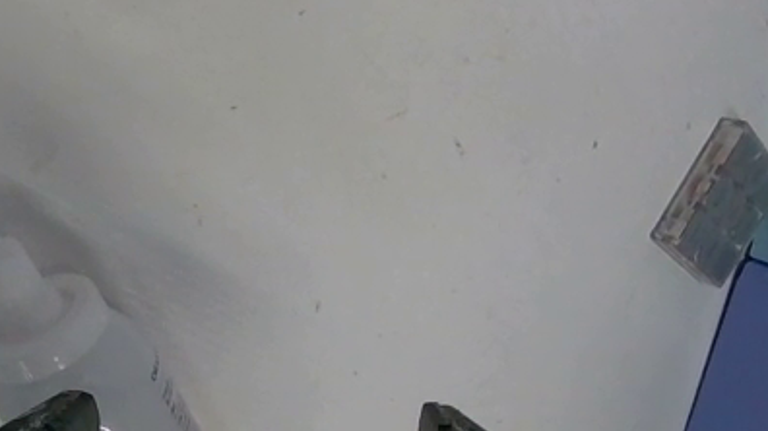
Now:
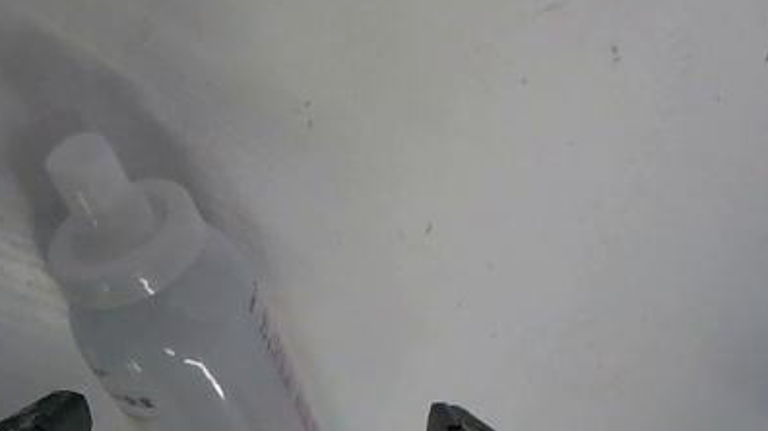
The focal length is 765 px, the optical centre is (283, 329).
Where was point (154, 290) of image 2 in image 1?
[64, 365]
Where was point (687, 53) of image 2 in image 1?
[523, 144]
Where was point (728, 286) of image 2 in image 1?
[604, 342]
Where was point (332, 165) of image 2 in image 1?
[223, 256]
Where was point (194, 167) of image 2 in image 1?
[101, 264]
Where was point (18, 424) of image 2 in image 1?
on the gripper
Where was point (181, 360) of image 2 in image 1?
hidden
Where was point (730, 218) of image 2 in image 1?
[592, 281]
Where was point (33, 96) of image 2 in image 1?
out of view
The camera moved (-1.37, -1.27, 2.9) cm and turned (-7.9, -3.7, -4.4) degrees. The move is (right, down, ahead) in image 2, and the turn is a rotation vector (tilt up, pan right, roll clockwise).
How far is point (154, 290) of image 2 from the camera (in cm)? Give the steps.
Same point in image 1: (64, 365)
Lens distortion: small
Corrected for the turn = (64, 365) rotated by (7.9, 3.7, 4.4) degrees = (118, 245)
Parallax in y = 245 - 290 = -45 px
Pixels from centre = 245 - 329 = -84 px
Depth = (focal length × move down - pixels from centre × move ahead) / parallax = (765 × (-1.27) - (-84) × 2.9) / (-45) = (-971.55 - (-243.6)) / (-45) = -727.95 / (-45) = 16.2 cm
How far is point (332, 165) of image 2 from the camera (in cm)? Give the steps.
Same point in image 1: (223, 256)
Lens distortion: small
Corrected for the turn = (223, 256) rotated by (7.9, 3.7, 4.4) degrees = (282, 145)
Parallax in x = 282 - 332 = -50 px
Pixels from centre = 282 - 283 = -1 px
Depth = (focal length × move right - pixels from centre × move ahead) / parallax = (765 × (-1.37) - (-1) × 2.9) / (-50) = (-1048.05 - (-2.9)) / (-50) = -1045.15 / (-50) = 20.9 cm
